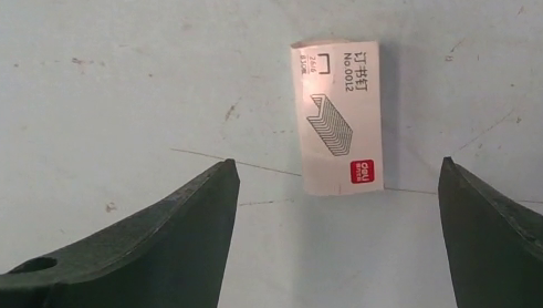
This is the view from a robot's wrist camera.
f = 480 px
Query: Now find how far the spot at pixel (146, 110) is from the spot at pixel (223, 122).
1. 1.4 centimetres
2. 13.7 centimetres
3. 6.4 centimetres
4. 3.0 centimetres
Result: 4.
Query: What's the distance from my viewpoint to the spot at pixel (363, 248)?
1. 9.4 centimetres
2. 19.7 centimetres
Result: 2.
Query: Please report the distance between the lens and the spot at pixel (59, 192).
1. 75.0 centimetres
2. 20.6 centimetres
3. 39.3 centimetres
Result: 2.
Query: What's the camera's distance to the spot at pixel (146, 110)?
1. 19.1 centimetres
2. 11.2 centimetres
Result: 1.
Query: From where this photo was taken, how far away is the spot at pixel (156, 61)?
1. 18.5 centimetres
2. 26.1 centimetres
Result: 1.
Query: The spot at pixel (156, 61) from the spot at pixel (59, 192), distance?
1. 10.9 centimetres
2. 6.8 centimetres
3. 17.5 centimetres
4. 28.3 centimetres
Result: 2.
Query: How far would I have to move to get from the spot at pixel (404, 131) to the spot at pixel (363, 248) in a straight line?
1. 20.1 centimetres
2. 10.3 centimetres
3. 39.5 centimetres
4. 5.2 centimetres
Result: 4.
